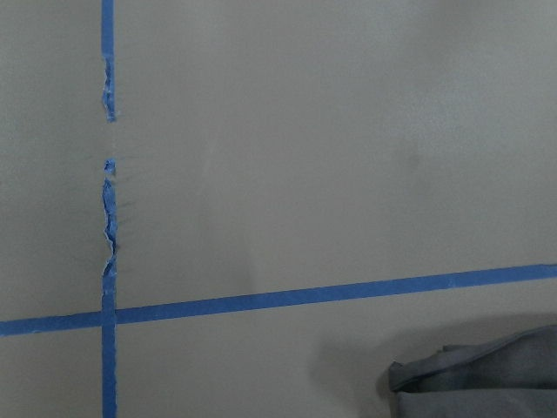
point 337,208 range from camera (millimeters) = 291
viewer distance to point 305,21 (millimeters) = 327
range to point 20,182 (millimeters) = 300
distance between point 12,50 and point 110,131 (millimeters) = 114
